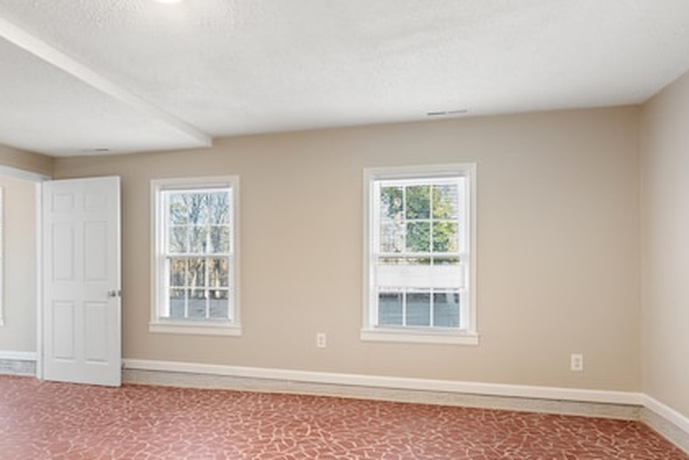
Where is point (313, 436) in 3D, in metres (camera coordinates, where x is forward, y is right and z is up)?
(3.61, -0.24, -1.54)

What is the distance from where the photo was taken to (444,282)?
184 inches

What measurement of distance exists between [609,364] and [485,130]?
2.25m

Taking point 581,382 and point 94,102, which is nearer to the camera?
point 94,102

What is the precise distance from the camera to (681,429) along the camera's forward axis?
3558 millimetres

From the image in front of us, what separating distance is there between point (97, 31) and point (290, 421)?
306cm

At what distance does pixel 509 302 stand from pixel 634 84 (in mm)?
1893

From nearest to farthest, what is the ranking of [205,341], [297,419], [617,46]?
[617,46] < [297,419] < [205,341]

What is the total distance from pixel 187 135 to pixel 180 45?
5.87 feet

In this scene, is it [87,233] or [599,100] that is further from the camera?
[87,233]

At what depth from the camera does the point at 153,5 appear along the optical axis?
2.54m

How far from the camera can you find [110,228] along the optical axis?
512 cm

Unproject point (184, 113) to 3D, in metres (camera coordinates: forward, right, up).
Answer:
(4.36, -1.41, 1.00)

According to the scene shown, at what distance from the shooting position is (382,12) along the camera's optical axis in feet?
8.93

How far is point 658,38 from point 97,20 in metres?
3.17

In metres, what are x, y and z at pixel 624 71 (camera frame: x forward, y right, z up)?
(3.64, 1.87, 1.05)

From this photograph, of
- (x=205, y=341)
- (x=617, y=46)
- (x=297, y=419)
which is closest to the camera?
(x=617, y=46)

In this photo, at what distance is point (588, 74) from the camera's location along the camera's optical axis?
12.1ft

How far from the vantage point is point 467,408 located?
440 cm

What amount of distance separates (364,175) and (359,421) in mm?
2226

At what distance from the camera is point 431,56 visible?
3.28 meters

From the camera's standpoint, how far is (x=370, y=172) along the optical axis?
4.81m
